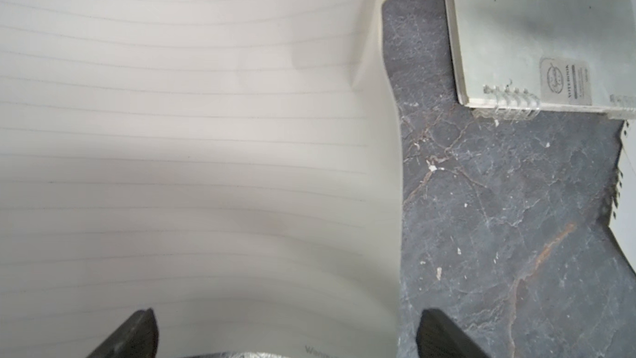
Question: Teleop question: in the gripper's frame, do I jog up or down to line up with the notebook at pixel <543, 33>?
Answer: up

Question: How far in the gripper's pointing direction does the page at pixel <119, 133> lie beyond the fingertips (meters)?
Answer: 0.05

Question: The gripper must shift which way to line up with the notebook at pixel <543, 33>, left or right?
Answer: right

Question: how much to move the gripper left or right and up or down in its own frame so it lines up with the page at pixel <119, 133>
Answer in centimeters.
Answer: left by 6, up by 4

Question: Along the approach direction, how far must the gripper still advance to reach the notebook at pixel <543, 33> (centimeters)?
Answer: 17

